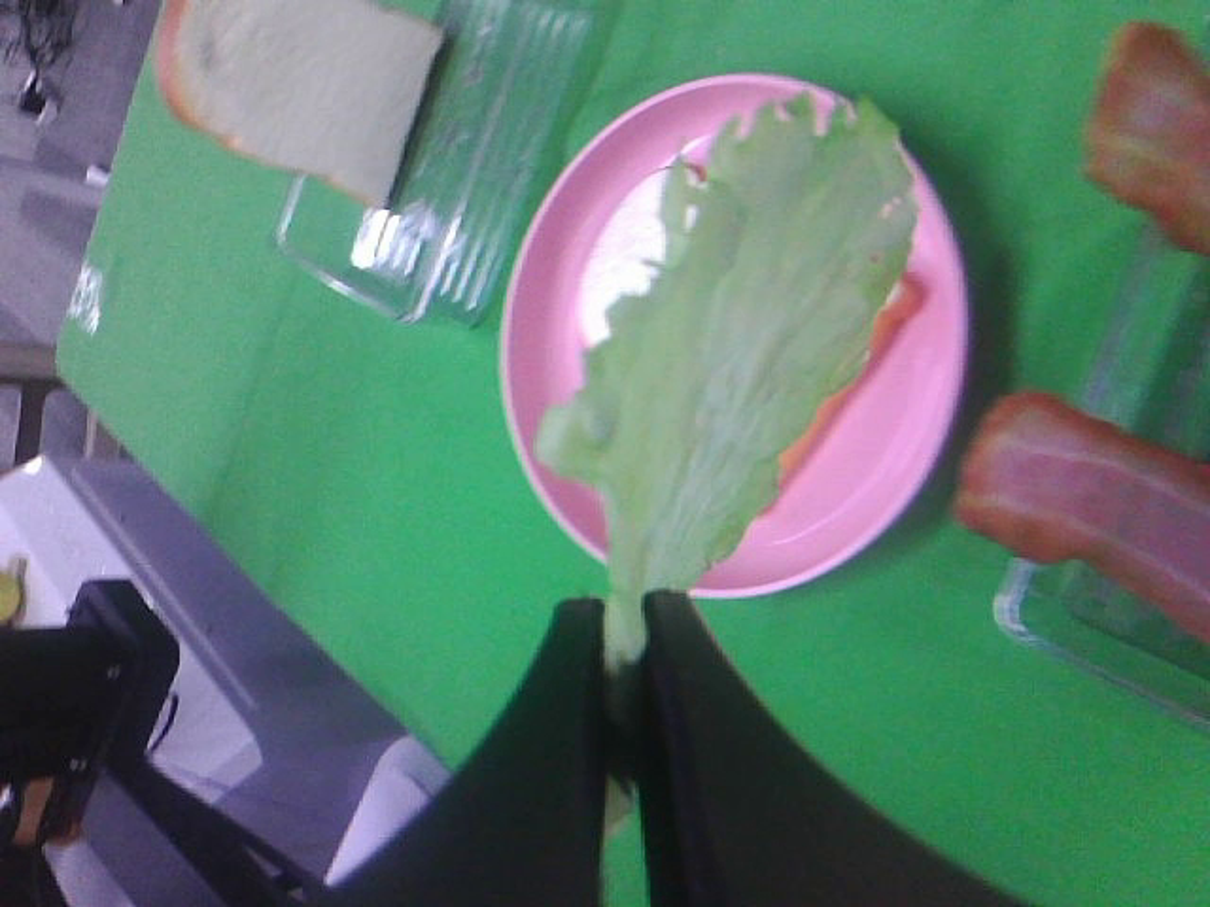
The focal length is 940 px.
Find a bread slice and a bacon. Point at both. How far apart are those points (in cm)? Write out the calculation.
Bread slice: at (309, 85), depth ~ 48.3 cm
Bacon: at (1061, 486), depth ~ 26.7 cm
Gap across the image ~ 33.6 cm
Depth gap = 48.3 - 26.7 = 21.6 cm
Distance = sqrt(gap across the image**2 + depth gap**2) = sqrt(33.6**2 + 21.6**2) = 39.9 cm
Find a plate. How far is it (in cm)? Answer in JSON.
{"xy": [866, 467], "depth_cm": 35.0}
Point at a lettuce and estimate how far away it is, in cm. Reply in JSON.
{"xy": [715, 367], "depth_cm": 12.2}
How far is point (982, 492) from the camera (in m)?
0.246
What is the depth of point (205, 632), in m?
1.201
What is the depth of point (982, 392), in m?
0.333
